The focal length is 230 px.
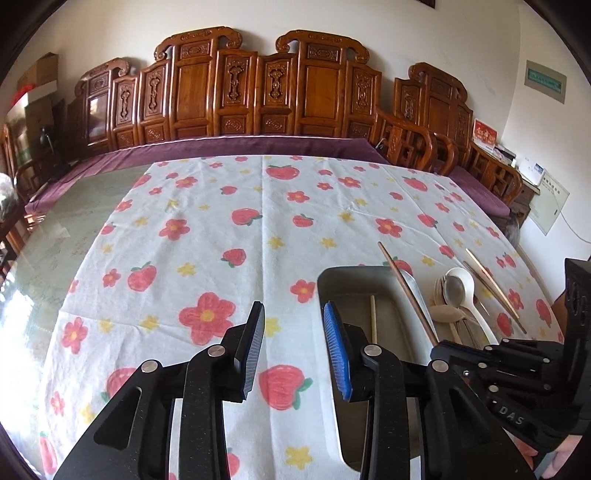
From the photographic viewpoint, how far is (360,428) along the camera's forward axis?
0.167 m

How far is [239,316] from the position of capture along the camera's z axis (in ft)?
0.825

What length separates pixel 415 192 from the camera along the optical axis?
53.3 centimetres

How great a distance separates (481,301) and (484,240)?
0.229m

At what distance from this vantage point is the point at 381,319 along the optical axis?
262 mm

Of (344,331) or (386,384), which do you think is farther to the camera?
(344,331)

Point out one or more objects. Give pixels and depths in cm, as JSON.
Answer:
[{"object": "grey metal tray", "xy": [332, 281], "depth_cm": 25.7}, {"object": "white cloth", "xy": [229, 236], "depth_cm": 34.5}]

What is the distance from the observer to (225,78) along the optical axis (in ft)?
2.978

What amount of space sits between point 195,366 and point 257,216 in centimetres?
33.5

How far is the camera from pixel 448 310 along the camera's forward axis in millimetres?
259

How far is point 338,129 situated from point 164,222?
1100 millimetres

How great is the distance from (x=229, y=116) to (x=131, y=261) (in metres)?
1.049

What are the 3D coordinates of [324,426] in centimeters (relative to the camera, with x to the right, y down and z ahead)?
(2.8, 16.9, 17.0)

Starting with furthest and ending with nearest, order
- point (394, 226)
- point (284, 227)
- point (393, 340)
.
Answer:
1. point (394, 226)
2. point (284, 227)
3. point (393, 340)

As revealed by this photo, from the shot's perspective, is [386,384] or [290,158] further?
[290,158]

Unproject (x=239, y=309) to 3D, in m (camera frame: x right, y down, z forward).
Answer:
(-0.066, 0.069, 0.258)

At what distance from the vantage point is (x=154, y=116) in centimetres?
94.1

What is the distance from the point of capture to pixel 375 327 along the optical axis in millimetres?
250
